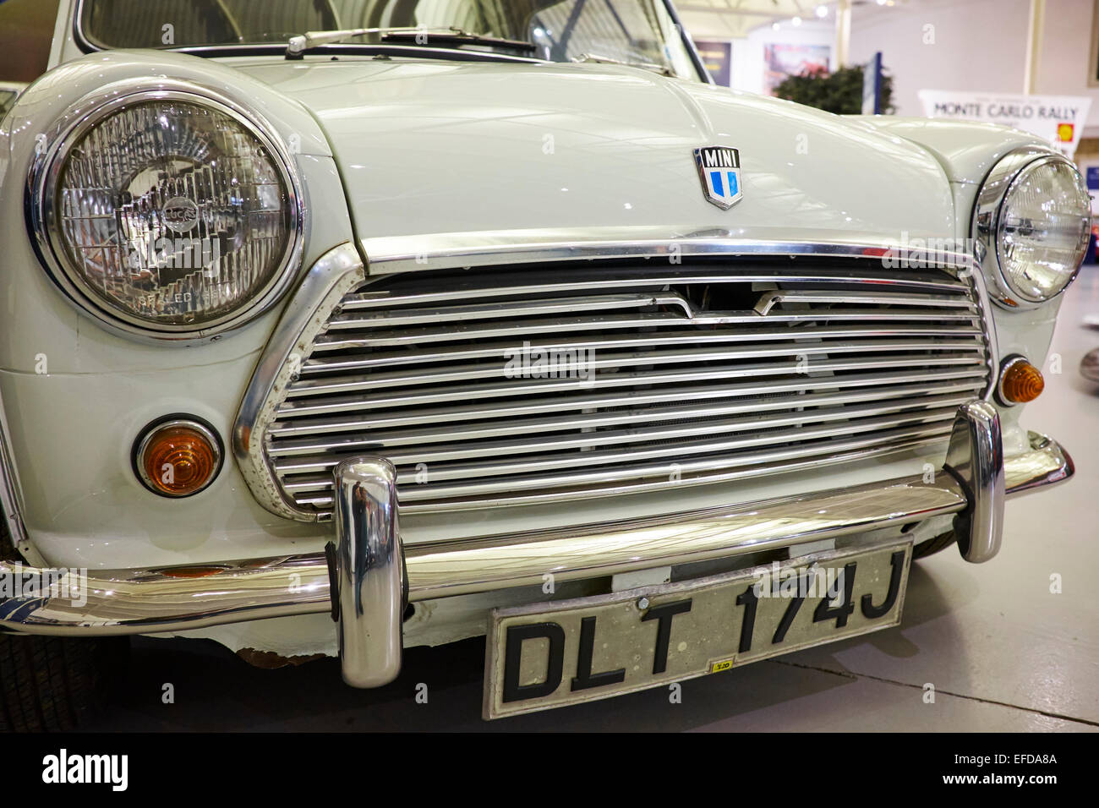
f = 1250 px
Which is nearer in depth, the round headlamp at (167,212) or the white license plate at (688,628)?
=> round headlamp
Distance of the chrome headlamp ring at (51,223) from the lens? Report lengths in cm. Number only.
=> 92.8
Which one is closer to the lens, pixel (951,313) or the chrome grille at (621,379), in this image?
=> chrome grille at (621,379)
